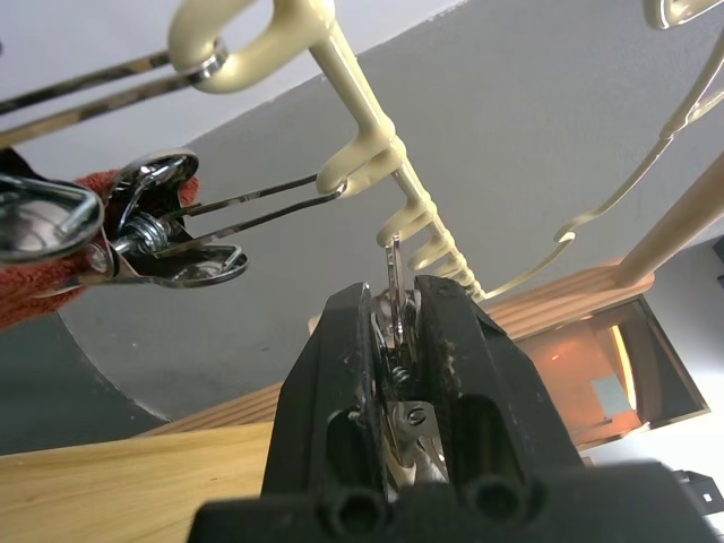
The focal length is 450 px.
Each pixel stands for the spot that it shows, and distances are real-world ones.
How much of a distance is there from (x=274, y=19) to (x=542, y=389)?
7.8 cm

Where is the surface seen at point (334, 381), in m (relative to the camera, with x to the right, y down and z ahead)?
(-0.004, 0.017, 0.069)

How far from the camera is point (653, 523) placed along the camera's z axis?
0.044 m

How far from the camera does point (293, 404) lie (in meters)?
0.068

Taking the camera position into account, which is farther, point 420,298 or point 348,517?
point 420,298

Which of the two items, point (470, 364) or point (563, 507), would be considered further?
point (470, 364)

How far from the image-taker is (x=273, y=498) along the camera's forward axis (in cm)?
5.5

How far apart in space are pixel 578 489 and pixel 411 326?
48 millimetres

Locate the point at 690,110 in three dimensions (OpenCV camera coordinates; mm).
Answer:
(173, -84, 232)

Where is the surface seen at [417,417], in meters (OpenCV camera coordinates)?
(0.011, 0.028, 0.086)

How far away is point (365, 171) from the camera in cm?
11.1

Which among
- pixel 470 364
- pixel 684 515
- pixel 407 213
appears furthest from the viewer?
pixel 407 213

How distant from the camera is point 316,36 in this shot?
8.1cm

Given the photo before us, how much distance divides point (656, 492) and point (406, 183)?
0.279 feet

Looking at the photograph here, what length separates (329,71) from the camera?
0.284 feet

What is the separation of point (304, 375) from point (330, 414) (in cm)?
1.1

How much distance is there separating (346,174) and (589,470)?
0.079m

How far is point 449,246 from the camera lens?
182 millimetres

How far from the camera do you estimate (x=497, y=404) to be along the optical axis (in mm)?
62

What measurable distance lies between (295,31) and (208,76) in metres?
0.019

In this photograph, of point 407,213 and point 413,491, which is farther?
point 407,213

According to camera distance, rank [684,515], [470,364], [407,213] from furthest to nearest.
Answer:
[407,213] → [470,364] → [684,515]

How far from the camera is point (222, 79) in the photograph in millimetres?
85
